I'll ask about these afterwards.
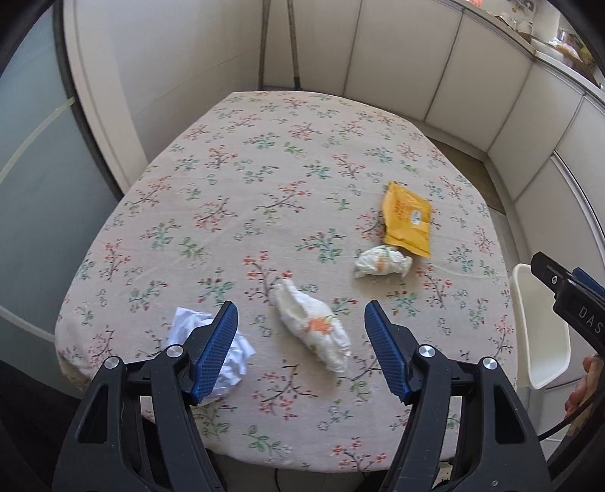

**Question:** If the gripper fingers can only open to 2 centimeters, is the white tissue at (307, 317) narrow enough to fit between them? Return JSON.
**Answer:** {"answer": false}

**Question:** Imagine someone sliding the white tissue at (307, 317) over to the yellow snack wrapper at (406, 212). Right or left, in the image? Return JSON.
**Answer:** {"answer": "right"}

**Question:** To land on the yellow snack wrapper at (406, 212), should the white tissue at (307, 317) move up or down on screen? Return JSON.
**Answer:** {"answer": "up"}

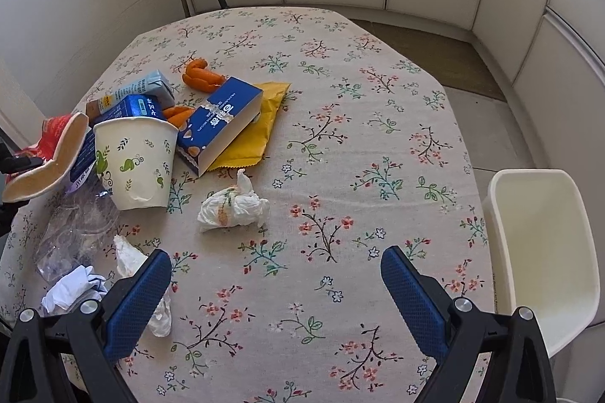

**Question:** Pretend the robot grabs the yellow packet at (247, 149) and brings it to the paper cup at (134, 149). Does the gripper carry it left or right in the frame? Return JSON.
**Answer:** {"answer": "left"}

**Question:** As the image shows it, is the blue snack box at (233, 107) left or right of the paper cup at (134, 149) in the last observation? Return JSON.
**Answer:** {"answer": "right"}

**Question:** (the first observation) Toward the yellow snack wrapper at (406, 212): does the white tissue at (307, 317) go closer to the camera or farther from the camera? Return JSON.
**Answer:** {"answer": "farther"}

